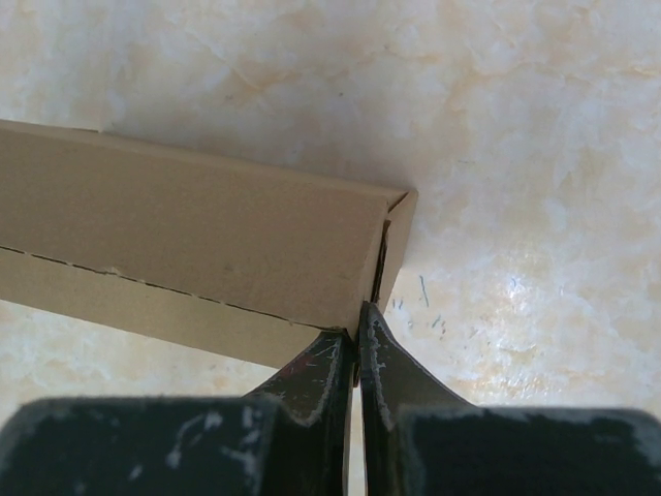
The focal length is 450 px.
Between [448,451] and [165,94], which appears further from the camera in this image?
[165,94]

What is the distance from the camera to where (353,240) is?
0.521ft

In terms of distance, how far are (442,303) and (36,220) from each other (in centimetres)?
25.6

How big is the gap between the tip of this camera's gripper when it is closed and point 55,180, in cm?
13.4

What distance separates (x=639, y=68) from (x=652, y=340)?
19.2 cm

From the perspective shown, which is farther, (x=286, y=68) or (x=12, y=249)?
(x=286, y=68)

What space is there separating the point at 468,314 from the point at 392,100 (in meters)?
0.168

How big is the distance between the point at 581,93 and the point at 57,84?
1.329 ft

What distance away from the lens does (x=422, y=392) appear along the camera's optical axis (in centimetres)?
7.8

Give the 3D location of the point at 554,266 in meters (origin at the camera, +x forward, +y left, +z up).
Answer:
(0.311, -0.163, -0.013)

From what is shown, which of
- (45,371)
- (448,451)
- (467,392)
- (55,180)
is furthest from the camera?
(45,371)

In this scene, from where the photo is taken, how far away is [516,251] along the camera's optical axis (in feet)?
1.037

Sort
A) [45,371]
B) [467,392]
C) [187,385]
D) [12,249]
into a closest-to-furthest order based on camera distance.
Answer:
[12,249] → [467,392] → [187,385] → [45,371]

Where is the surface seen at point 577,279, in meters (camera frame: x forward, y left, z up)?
(0.309, -0.180, -0.023)

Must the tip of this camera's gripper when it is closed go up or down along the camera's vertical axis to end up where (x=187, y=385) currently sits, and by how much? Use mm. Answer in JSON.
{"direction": "down", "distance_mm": 96}

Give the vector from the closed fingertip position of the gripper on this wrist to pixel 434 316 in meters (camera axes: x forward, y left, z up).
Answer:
(0.187, -0.070, -0.031)

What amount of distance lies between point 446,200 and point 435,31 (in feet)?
0.393

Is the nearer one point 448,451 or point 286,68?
point 448,451

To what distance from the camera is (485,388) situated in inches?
13.13

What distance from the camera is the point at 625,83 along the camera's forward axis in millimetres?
286

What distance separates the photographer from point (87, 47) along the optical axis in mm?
371

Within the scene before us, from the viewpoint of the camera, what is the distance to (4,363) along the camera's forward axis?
43.0 cm

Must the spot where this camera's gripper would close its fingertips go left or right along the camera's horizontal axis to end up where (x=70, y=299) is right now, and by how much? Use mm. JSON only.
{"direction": "left", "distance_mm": 106}

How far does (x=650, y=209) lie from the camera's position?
29.2 centimetres

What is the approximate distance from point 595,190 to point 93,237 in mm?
304

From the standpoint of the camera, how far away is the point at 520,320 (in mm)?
322

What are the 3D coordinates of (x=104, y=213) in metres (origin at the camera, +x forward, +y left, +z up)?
(0.172, 0.083, 0.013)
